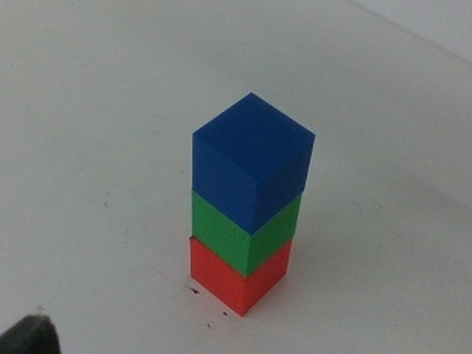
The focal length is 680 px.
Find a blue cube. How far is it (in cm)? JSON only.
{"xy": [251, 144], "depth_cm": 37.9}
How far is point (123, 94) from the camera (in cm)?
62.6
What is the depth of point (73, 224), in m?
0.528
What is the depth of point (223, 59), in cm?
66.8
